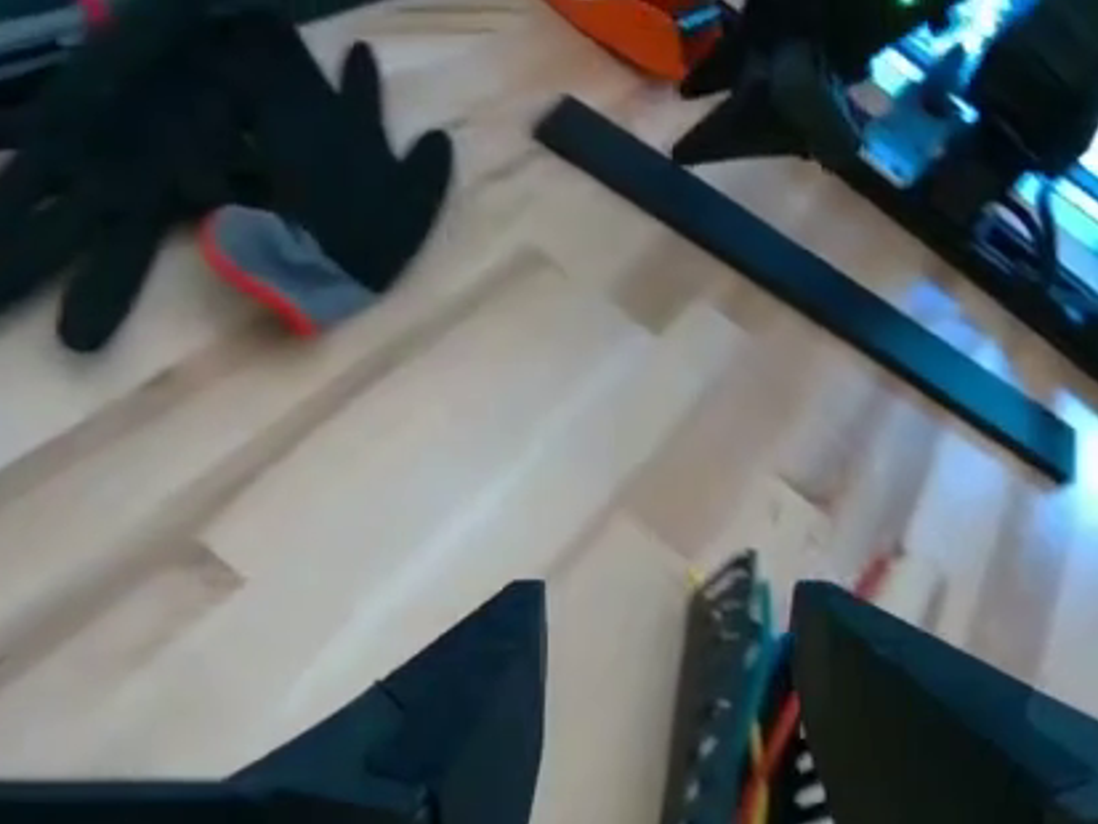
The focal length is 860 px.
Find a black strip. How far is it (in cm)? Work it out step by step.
Location: (580, 136)
Edge pixels: (548, 114), (1072, 458)
Apparent size = √((1072 − 548)² + (458 − 114)²) = 627 px
True size ≈ 39.0 cm
Distance from the camera = focal length × true size / apparent size = 860 × 39.0 / 627 = 53.5 cm
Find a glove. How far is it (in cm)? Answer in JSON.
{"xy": [126, 139], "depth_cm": 34.8}
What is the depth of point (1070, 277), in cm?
63.8
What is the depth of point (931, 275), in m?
0.603
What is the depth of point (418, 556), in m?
0.326
